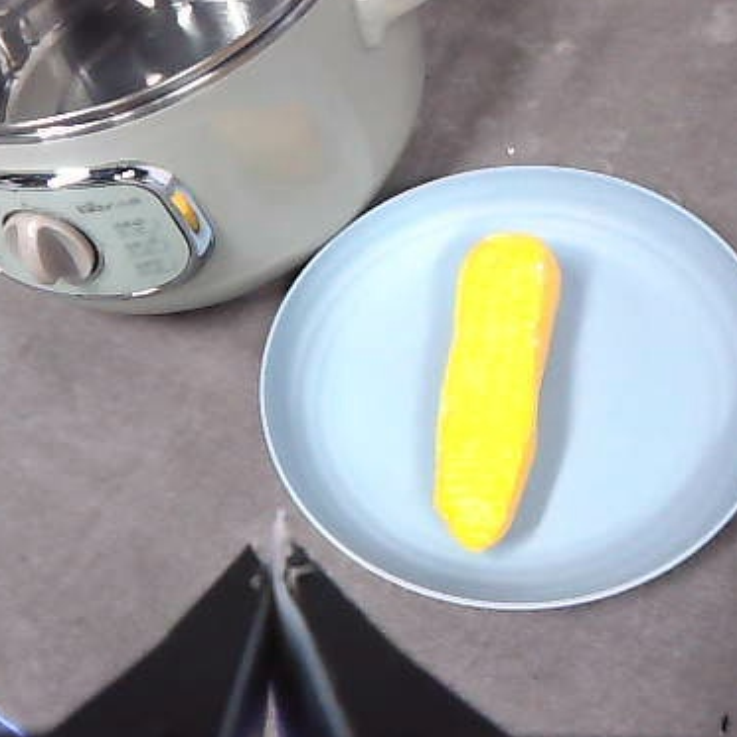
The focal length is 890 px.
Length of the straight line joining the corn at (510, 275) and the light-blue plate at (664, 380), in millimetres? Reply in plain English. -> Straight-line distance, the corn at (510, 275) to the light-blue plate at (664, 380): 75 mm.
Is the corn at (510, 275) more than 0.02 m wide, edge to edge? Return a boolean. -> true
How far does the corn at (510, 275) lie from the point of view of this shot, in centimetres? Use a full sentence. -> From the lens, the corn at (510, 275) is about 35.4 cm away.
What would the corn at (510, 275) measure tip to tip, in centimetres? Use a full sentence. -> The maximum extent of the corn at (510, 275) is roughly 12.8 cm.
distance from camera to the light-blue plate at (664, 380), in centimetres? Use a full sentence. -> The z-distance from the camera to the light-blue plate at (664, 380) is 35.6 cm.
